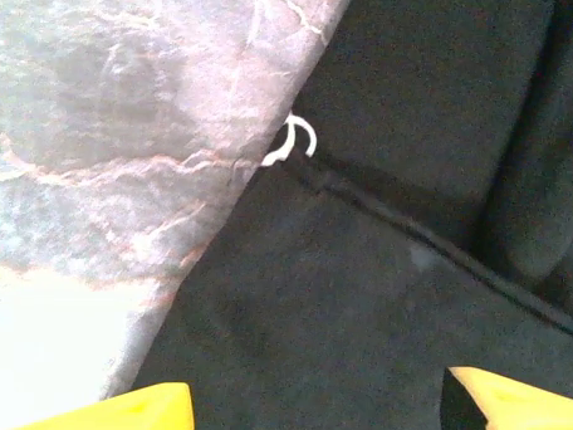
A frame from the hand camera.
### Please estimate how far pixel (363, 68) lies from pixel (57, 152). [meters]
0.088 meters

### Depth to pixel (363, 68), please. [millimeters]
145 millimeters

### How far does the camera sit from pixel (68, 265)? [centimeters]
13.6 centimeters

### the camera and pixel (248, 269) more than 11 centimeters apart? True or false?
true

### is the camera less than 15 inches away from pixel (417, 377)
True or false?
true

